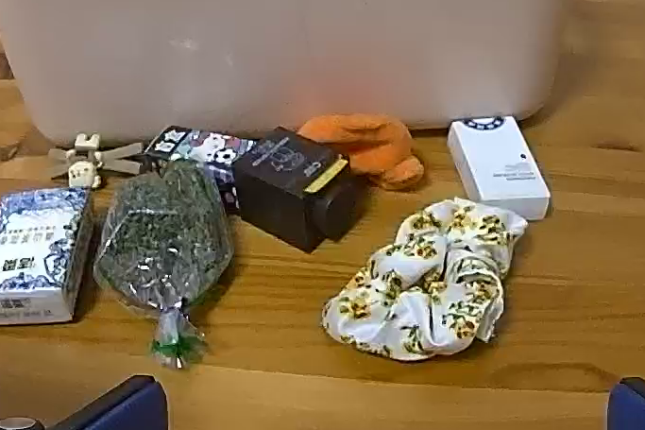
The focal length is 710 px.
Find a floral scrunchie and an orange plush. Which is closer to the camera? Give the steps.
Floral scrunchie: pixel (431, 281), depth ≈ 26.2 cm
Orange plush: pixel (364, 144), depth ≈ 30.3 cm
Comparison: 26.2 < 30.3
Closer to the camera: floral scrunchie
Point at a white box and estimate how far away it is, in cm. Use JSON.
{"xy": [497, 167], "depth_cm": 31.2}
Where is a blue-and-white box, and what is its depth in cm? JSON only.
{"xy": [32, 254], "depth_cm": 25.9}
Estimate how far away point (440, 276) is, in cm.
26.4
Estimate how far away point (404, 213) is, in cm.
31.2
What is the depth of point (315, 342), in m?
0.260
